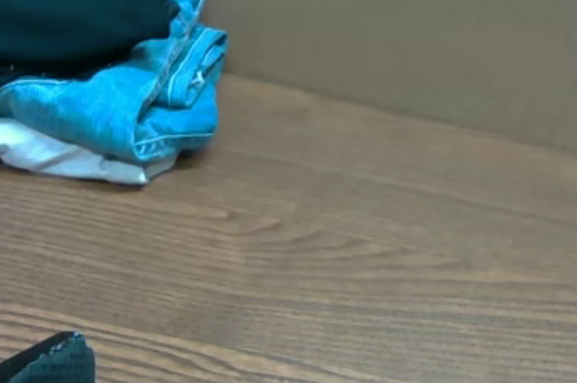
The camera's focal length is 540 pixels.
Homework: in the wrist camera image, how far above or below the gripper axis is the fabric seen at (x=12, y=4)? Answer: Moving 0.7 inches up aligns it.
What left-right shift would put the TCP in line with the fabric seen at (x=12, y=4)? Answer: Best guess: 8.7 inches to the left.
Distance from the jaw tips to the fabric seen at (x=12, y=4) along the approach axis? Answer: Around 11.4 inches to go.
